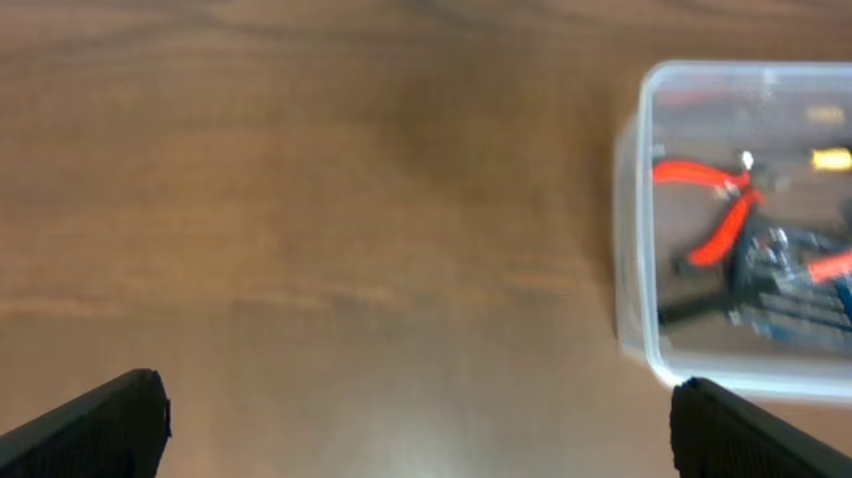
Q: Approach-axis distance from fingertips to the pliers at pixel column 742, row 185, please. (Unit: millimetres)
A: 282 mm
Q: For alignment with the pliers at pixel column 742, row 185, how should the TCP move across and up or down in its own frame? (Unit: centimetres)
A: 24 cm right and 7 cm down
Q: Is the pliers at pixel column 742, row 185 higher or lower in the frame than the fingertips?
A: higher
